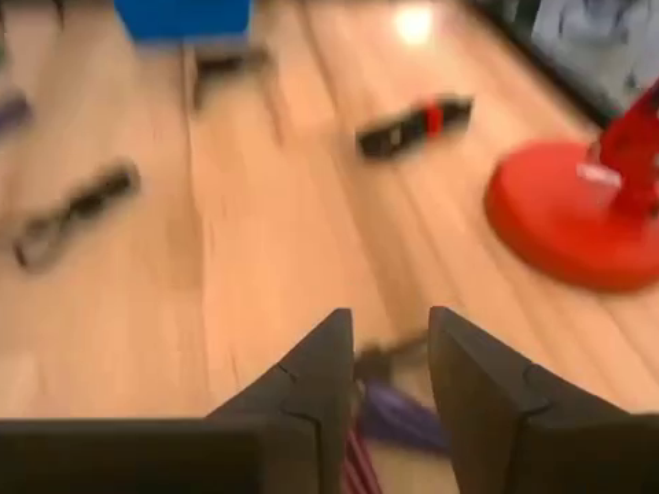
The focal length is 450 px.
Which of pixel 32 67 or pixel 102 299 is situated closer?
pixel 102 299

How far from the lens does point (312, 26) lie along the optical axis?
0.552 meters

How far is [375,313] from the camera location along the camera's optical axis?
281 mm

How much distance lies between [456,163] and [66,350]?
12.49 inches

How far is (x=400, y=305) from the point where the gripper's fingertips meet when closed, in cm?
18.1

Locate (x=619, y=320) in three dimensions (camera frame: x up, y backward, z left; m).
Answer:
(-0.049, -0.282, -0.192)

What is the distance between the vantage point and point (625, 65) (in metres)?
2.414

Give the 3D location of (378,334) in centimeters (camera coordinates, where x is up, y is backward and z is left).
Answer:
(-5.3, -27.2, -3.0)

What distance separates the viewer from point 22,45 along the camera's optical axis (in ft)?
1.601

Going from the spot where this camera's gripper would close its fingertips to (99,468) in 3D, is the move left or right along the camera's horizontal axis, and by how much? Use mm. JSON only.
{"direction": "left", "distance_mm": 35}

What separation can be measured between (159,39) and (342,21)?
0.222 metres

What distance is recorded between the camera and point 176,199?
0.343 meters

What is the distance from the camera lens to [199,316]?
276 mm

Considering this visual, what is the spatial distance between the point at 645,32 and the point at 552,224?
10.892ft

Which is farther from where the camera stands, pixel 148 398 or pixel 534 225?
pixel 534 225

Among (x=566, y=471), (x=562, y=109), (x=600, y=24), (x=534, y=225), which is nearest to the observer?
(x=566, y=471)

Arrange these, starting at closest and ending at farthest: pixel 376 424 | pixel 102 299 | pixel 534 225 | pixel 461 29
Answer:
pixel 376 424
pixel 102 299
pixel 534 225
pixel 461 29

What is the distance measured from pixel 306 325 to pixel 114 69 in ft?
1.188

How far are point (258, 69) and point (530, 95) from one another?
292 millimetres

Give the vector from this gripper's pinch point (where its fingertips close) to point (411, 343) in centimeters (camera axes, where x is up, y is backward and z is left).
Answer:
(-3.9, -15.7, -3.3)

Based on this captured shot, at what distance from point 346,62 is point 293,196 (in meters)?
0.227

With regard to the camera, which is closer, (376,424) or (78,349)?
(376,424)

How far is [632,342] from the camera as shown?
27.2cm

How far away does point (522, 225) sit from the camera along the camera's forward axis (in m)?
0.306

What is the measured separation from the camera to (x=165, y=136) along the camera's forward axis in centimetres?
39.4

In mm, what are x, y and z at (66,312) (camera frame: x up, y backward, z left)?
(-39, -275, 158)

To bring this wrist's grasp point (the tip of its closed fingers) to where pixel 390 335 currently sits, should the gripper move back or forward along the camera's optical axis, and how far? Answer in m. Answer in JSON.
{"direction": "forward", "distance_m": 0.163}
